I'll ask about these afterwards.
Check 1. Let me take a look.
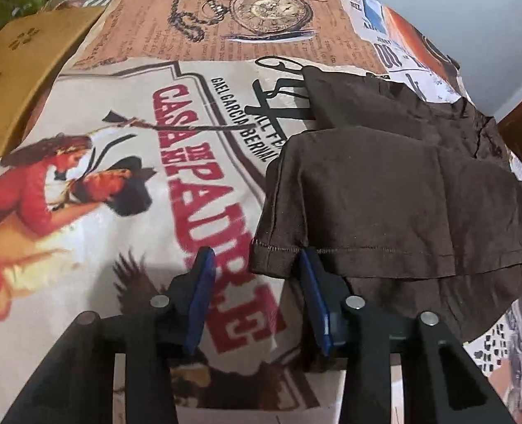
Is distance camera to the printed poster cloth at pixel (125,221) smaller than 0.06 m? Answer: no
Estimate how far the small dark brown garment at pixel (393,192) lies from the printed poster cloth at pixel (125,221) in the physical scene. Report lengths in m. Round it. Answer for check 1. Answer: around 0.15 m
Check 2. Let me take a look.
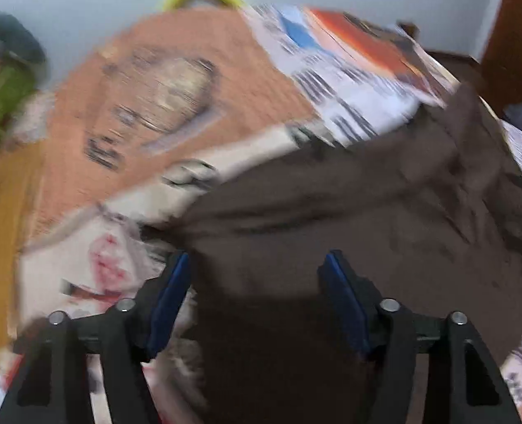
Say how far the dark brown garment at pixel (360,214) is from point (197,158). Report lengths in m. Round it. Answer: around 0.18 m
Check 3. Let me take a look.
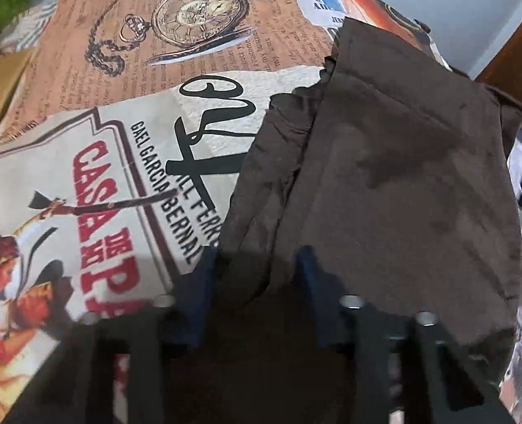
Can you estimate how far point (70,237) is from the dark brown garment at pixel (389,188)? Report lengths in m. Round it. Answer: around 0.21 m
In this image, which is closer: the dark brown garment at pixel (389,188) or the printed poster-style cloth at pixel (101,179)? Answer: the dark brown garment
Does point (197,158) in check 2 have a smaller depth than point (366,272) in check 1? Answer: no
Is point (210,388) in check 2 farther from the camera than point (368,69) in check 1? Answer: no
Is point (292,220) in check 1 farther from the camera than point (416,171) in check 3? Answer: no
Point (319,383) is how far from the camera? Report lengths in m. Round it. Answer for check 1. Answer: around 0.10 m
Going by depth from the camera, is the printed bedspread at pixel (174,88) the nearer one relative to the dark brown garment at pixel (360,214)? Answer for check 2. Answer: no
